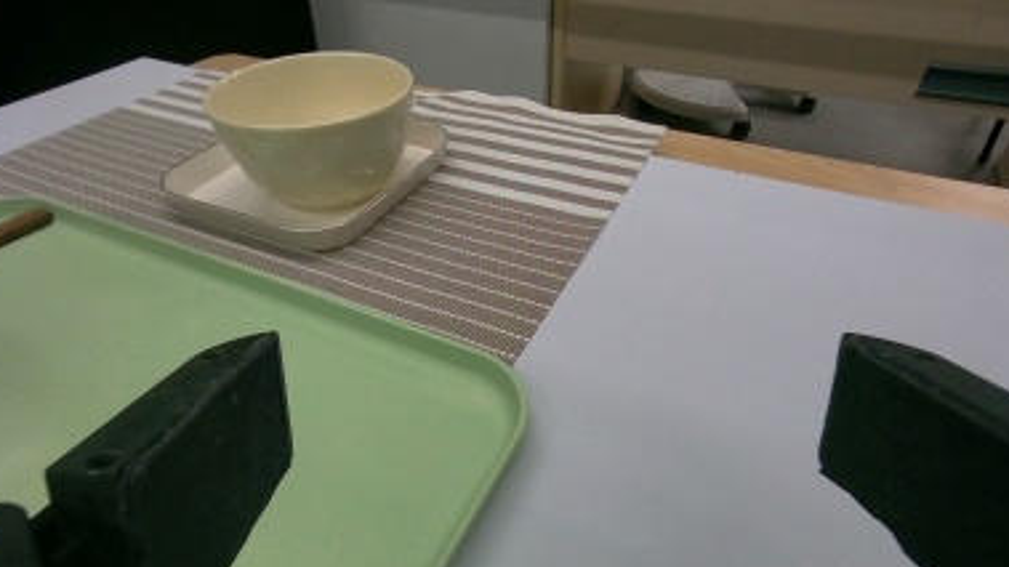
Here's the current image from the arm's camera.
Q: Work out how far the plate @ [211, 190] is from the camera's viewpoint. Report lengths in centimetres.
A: It's roughly 38.5 centimetres from the lens.
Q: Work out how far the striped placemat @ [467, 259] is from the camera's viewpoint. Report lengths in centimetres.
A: It's roughly 32.3 centimetres from the lens.
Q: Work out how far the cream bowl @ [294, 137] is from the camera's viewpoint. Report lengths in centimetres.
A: It's roughly 30.2 centimetres from the lens.
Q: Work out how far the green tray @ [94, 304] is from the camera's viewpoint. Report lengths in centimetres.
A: It's roughly 29.6 centimetres from the lens.
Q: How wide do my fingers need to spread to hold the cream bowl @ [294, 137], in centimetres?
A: Looks like 10.4 centimetres.
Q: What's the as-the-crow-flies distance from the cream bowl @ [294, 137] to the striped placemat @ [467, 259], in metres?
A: ~0.111 metres
